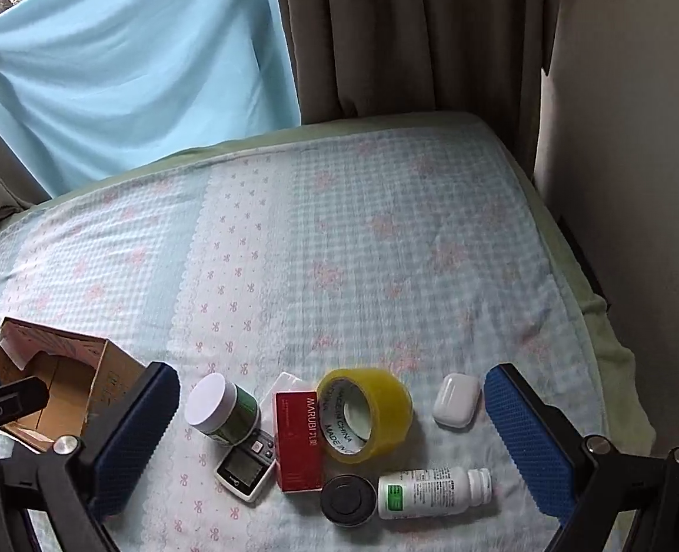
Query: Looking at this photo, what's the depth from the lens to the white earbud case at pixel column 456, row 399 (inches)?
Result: roughly 13.9 inches
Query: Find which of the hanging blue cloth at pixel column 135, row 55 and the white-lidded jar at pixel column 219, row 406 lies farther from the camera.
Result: the hanging blue cloth
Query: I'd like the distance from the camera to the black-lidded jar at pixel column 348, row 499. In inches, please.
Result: roughly 11.5 inches
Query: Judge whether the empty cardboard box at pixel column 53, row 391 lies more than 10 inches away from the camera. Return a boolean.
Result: true
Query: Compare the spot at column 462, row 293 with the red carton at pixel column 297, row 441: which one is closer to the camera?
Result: the red carton at pixel column 297, row 441
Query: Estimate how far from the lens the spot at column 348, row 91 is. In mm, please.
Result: roughly 736 millimeters
